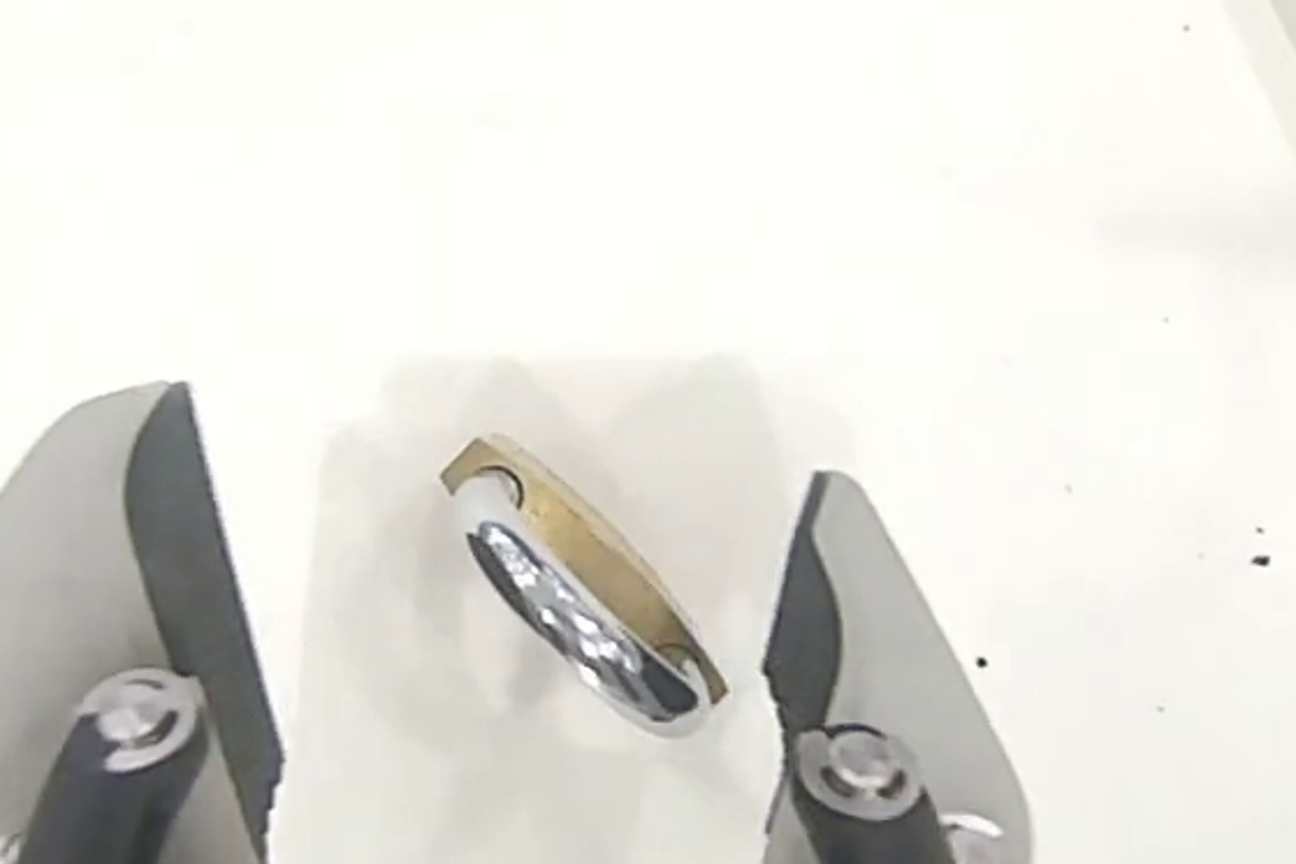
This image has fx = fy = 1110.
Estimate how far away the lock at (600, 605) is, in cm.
14.7
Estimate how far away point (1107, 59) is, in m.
0.159
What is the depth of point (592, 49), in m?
0.164
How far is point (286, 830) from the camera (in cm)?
17.9
